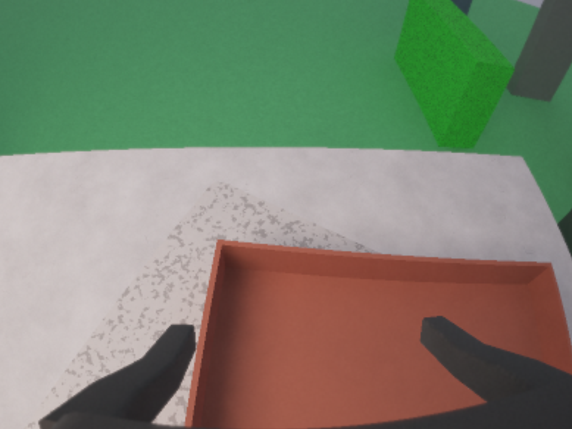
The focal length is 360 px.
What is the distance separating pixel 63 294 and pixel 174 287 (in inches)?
4.13

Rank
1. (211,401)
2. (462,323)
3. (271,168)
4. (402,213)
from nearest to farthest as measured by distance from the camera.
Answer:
(211,401) < (462,323) < (402,213) < (271,168)

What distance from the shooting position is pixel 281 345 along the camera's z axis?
270 millimetres

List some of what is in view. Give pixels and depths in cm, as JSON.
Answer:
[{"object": "tray", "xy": [356, 334], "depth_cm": 27.9}]

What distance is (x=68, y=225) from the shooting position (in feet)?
1.048

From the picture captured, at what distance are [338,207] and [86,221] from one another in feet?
0.828

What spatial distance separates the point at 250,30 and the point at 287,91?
2.652 feet

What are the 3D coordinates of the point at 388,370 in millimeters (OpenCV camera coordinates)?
(81, 123, 262)

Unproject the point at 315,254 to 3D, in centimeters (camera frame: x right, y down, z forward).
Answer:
(2.3, 3.1, 27.8)

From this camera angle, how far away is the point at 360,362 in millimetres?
265

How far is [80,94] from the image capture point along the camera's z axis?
184.9 cm

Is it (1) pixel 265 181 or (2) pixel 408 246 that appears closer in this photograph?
(2) pixel 408 246

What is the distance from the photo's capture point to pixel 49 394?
225 mm

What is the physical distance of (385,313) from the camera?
29.0 centimetres

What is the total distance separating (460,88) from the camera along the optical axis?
1.489 meters

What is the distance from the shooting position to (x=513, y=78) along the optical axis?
2.122 metres

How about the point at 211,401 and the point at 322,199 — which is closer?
the point at 211,401

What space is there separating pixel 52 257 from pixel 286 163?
0.258m
